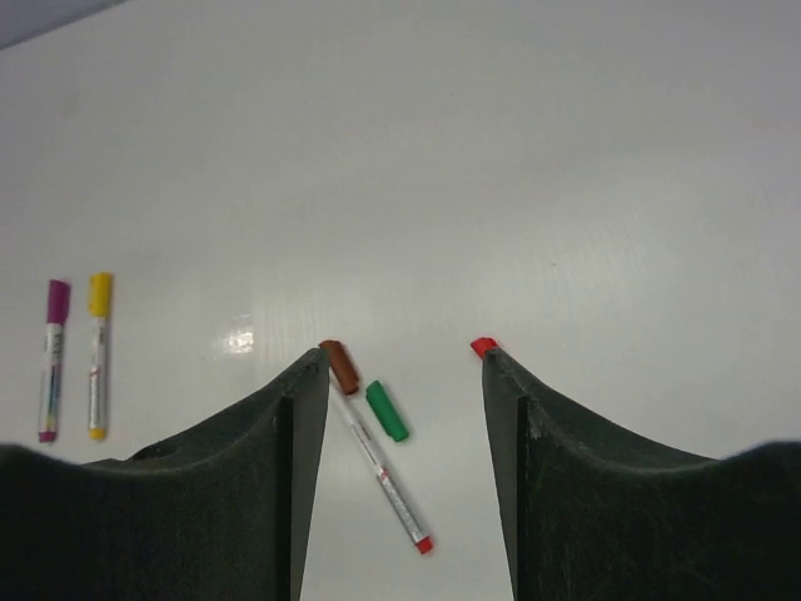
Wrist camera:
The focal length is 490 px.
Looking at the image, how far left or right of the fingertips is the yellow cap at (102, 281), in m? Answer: I'd say 0.263 m left.
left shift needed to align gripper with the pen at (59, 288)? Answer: Yep
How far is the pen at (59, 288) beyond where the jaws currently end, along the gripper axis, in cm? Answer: Approx. 20.0 cm.
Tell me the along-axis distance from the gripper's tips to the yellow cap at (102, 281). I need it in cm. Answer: Roughly 19.9 cm ahead of the tips.
